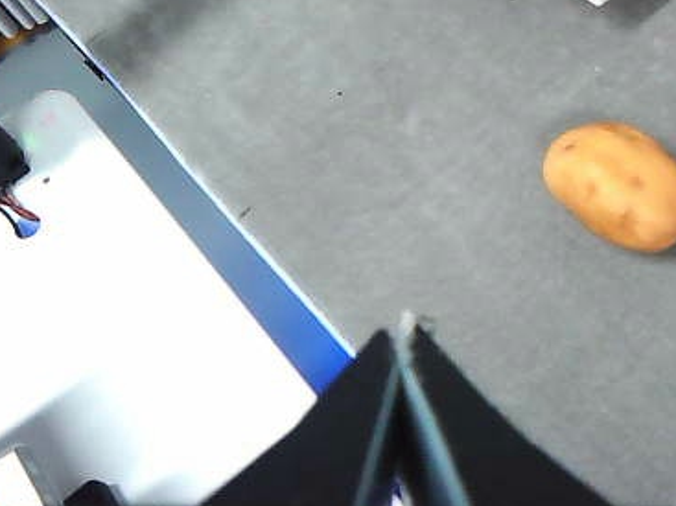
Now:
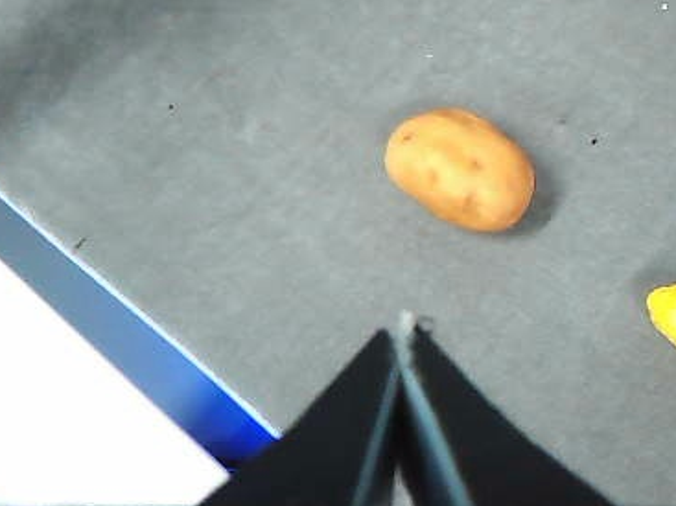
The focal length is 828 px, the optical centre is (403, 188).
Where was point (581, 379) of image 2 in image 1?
out of view
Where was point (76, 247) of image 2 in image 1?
[241, 215]
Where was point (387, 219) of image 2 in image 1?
[538, 226]
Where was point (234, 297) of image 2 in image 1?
[381, 281]
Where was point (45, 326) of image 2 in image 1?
[206, 284]
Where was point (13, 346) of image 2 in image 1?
[176, 298]
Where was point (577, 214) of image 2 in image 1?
out of view
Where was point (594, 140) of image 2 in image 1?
out of view
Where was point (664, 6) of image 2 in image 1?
out of view
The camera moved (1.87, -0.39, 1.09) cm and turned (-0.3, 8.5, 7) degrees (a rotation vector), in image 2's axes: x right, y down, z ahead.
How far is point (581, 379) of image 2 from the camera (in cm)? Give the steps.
Same point in image 1: out of view, so can't triangulate
Estimated depth: about 45.0 cm
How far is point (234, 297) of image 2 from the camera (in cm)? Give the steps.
Same point in image 1: (381, 281)
Lens distortion: small
With the camera's turn undone = (381, 281) rotated by (0.3, -8.5, -7) degrees = (269, 287)
Disparity in x = 269 - 234 = 35 px
Pixels from centre = 269 - 403 = -134 px
Depth = (focal length * move right - pixels from centre * move ahead) / disparity = (828 * 1.87 - (-134) * 1.09) / 35 = (1548.36 - (-146.06)) / 35 = 1694.42 / 35 = 48.4 cm
